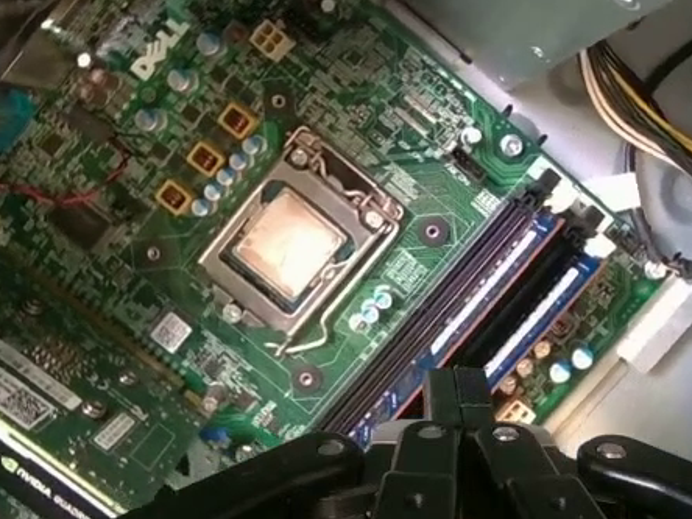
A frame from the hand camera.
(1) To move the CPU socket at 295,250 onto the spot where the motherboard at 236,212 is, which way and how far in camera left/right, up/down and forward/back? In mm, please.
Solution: left: 22; up: 14; forward: 1
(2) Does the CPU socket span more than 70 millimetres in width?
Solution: No
